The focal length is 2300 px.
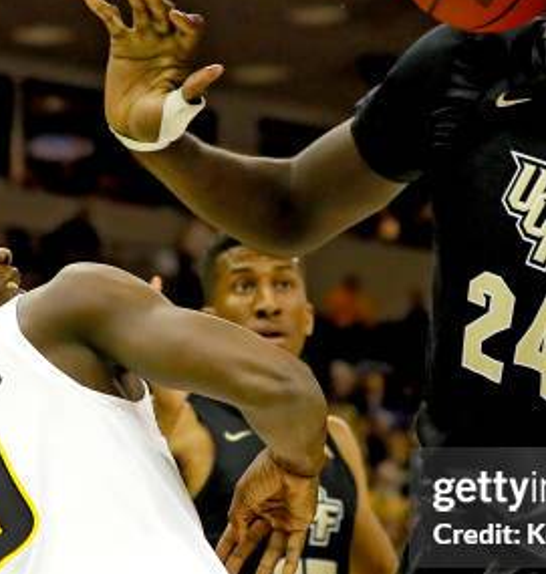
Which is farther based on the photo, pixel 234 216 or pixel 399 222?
pixel 399 222

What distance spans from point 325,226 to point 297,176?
0.10m

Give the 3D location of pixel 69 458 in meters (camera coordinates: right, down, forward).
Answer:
(-0.29, 0.25, 3.31)

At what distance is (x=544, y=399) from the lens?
341 centimetres

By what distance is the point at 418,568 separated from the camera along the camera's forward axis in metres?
3.53

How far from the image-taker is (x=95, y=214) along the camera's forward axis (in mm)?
19406

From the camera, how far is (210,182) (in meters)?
3.82

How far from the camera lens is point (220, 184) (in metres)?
3.83

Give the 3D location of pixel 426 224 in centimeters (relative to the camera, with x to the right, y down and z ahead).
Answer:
(141, -58, 2118)

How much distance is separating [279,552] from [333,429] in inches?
85.5

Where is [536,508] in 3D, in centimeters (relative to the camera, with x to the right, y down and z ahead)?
(39, 33, 340)

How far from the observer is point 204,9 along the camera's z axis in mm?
18972

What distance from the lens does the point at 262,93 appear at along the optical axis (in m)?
21.1

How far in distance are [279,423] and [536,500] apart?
408mm

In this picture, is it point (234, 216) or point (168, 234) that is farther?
point (168, 234)

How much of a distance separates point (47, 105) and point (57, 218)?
1233mm

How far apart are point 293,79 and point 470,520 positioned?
17.6m

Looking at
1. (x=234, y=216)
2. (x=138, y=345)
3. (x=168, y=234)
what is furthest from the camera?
(x=168, y=234)

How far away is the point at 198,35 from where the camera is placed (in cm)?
371

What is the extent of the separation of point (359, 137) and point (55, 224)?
15.4 metres

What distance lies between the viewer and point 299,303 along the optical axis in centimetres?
559

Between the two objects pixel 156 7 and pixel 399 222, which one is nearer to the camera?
pixel 156 7

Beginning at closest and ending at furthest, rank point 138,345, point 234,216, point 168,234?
point 138,345, point 234,216, point 168,234
